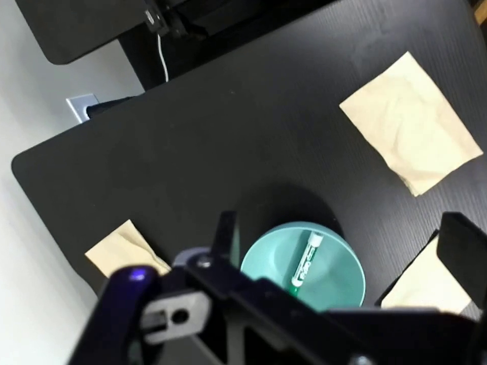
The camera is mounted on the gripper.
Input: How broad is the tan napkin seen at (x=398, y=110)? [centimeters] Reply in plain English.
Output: Roughly 11 cm.
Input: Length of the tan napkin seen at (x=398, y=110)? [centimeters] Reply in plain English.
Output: Roughly 17 cm at its longest.
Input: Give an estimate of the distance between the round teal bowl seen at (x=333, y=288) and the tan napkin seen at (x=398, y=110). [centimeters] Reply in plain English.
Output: My estimate is 28 cm.
